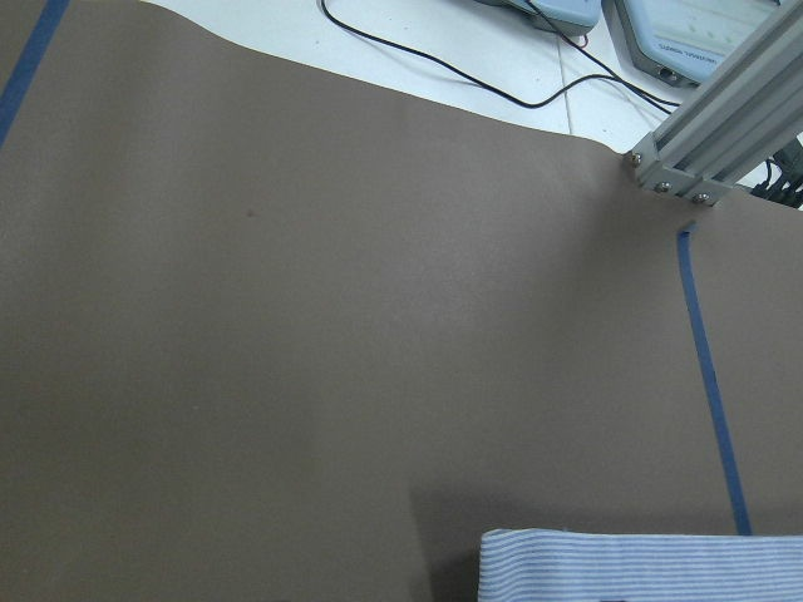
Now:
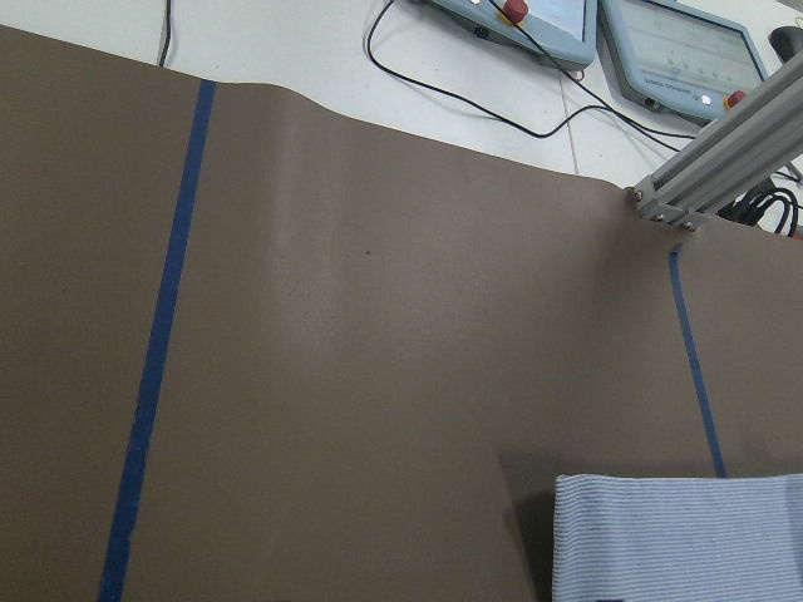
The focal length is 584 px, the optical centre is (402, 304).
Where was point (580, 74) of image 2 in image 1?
[583, 40]
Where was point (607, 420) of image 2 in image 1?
[580, 450]
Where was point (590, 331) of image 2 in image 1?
[562, 328]
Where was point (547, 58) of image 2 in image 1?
[542, 18]
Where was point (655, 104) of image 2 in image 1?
[673, 75]
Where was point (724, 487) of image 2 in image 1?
[745, 549]
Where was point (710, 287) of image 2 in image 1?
[733, 278]
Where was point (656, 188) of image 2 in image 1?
[659, 148]
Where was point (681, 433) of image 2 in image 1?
[687, 469]
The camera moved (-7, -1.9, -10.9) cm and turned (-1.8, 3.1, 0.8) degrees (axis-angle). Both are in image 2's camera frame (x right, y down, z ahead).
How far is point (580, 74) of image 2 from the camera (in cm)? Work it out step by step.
Match in image 1: (583, 40)
Lens distortion: small
With the camera's turn undone = (583, 40) rotated by (1.8, -3.1, -0.8) degrees = (548, 19)
Disparity in y = 19 - 74 = -55 px
Pixels from centre = 19 - 304 = -285 px
Depth = (focal length · move down - pixels from centre · move ahead) / disparity = (584 · (-1.9) - (-285) · (-10.9)) / (-55) = (-1109.6 - 3106.5) / (-55) = -4216.1 / (-55) = 76.7 cm
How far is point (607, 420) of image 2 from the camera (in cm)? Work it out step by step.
Match in image 1: (580, 450)
Lens distortion: small
With the camera's turn undone = (580, 450) rotated by (1.8, -3.1, -0.8) degrees = (547, 426)
Disparity in x = 547 - 607 = -60 px
Pixels from centre = 547 - 402 = 145 px
Depth = (focal length · move right - pixels from centre · move ahead) / disparity = (584 · (-7) - 145 · (-10.9)) / (-60) = (-4088 - (-1580.5)) / (-60) = -2507.5 / (-60) = 41.8 cm
